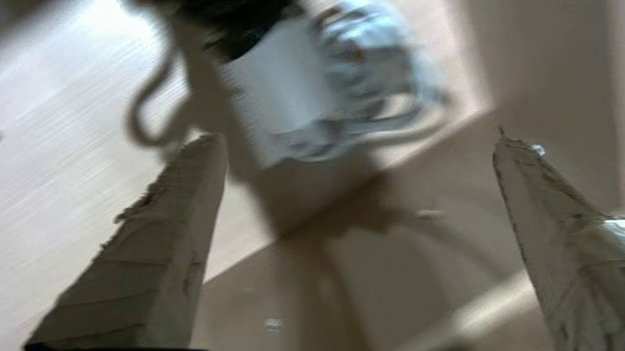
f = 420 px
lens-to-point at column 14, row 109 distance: 0.212 m
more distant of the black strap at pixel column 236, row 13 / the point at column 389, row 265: The point at column 389, row 265
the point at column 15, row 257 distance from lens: 0.251 m
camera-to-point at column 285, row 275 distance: 0.276 m
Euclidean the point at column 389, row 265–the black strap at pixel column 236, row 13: 0.162 m
